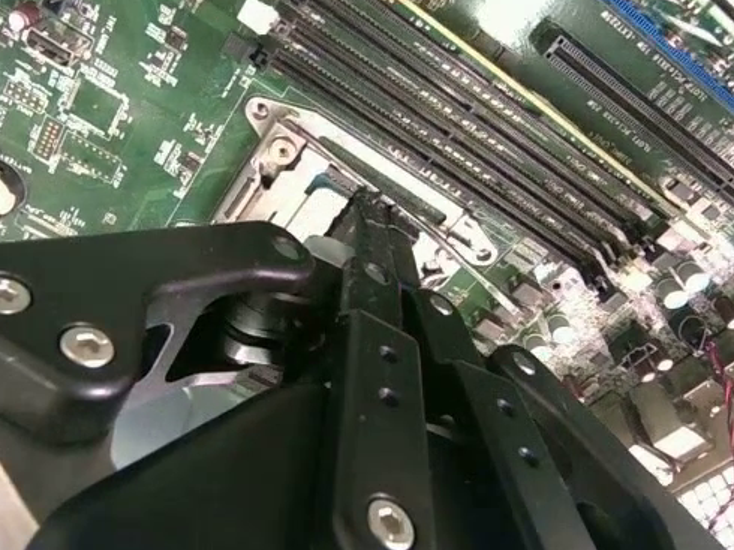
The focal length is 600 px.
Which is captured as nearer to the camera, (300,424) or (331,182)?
(300,424)

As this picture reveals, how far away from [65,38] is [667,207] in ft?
0.591

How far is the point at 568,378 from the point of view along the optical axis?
25.1cm

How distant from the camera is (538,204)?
20.2 cm

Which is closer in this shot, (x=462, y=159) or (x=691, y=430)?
(x=462, y=159)

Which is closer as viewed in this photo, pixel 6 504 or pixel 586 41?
pixel 6 504

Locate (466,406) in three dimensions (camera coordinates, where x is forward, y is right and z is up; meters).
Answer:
(0.092, 0.015, -0.020)

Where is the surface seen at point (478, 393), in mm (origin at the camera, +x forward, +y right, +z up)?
(95, 17, -18)

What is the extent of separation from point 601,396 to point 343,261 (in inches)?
6.96

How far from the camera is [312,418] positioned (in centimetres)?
8.2

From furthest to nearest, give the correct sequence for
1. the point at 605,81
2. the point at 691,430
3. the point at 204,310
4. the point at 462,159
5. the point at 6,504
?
the point at 691,430 > the point at 462,159 > the point at 605,81 > the point at 204,310 > the point at 6,504

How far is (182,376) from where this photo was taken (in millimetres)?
99

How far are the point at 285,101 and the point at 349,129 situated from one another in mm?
23

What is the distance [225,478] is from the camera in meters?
0.066

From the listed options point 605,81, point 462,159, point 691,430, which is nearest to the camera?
point 605,81

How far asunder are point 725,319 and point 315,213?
15.4 cm

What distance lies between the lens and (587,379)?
254 mm

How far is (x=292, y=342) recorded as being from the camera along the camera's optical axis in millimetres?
112

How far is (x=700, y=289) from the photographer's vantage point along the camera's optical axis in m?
0.227

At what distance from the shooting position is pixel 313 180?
19.6 cm

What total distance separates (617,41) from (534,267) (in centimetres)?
8.1

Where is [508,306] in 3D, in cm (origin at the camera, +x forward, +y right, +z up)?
(22.6, 5.3, -1.2)

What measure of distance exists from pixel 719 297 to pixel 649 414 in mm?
53
